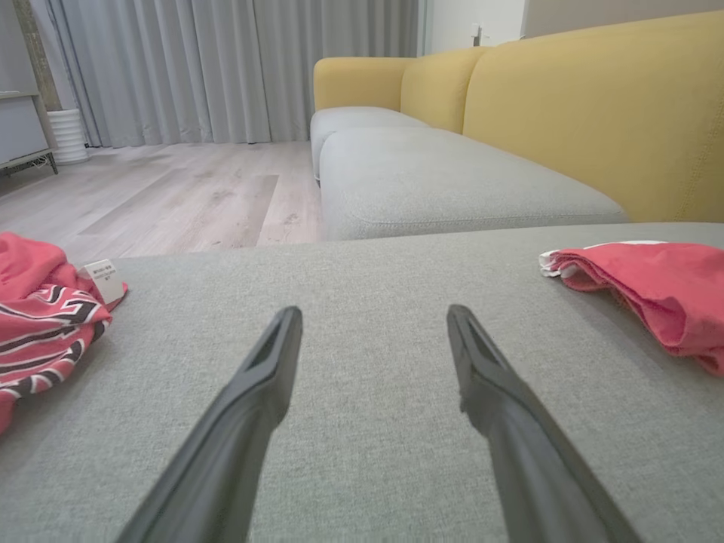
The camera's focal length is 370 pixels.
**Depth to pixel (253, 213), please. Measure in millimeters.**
About 1680 mm.

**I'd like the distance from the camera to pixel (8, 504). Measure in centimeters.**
Roughly 15.9 cm.

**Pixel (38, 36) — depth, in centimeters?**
That's 246.5 cm.

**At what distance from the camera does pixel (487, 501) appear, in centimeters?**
Approximately 15.8 cm.

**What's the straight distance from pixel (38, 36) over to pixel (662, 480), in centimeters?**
Around 367.6 cm.

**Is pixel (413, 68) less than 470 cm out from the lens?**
yes

